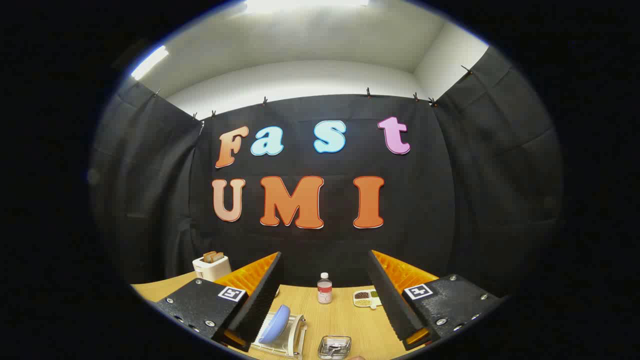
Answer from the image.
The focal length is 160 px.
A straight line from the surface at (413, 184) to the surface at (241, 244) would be 989 millimeters long.
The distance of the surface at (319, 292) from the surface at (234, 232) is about 594 millimeters.
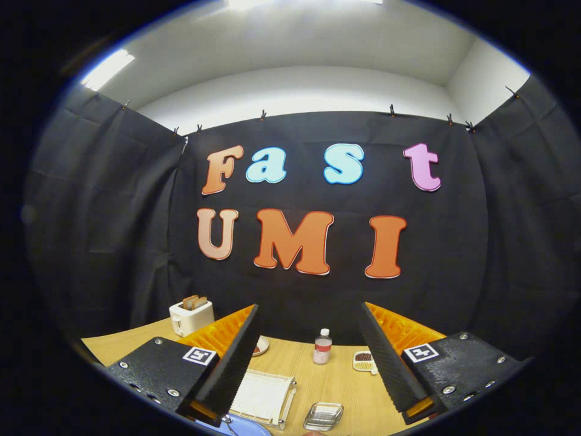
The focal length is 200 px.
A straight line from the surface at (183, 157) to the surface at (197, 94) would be 988 millimeters long.
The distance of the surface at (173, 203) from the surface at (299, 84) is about 1226 millimeters.
